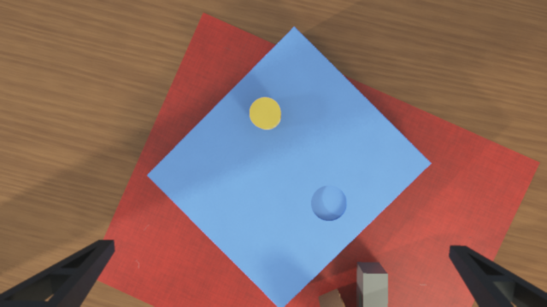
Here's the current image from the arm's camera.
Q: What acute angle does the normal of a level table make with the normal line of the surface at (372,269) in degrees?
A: 89
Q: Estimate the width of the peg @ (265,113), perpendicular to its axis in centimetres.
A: 3.0
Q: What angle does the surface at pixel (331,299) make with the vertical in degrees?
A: 0
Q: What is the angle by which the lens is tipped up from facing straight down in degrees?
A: 2
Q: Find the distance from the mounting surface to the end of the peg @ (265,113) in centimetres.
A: 3.5
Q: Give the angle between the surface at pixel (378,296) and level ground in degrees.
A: 0
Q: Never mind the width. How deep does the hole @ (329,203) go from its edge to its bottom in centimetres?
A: 0.7
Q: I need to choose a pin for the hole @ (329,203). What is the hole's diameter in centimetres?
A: 3.7
